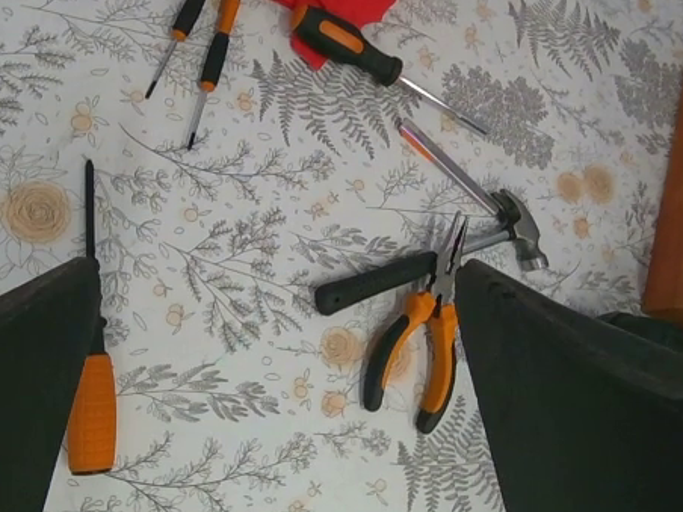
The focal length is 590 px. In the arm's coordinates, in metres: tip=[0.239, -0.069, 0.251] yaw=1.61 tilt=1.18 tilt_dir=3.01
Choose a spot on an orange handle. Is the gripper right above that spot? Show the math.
Orange handle: pixel (92, 428)
Spot straight below the gripper: (133, 322)
Offset right in the picture ≈ -0.022 m
Offset up in the picture ≈ -0.059 m
Picture right, in the arm's axes = (cos(yaw), sin(yaw)) = (cos(1.61), sin(1.61)) = (-0.039, 0.999)
Picture up, in the arm's axes = (-sin(yaw), cos(yaw)) = (-0.999, -0.039)
Move = offset right * picture right + offset up * picture up = -0.022 * (-0.039, 0.999) + (-0.059) * (-0.999, -0.039) = (0.060, -0.020) m
New position = tip + move = (0.239, -0.069) + (0.060, -0.020) = (0.299, -0.089) m
Length of the move = sqrt(0.060^2 + (-0.020)^2) = 0.063 m
Lined up (within 0.02 m)? 0.063 >= 0.02, so no
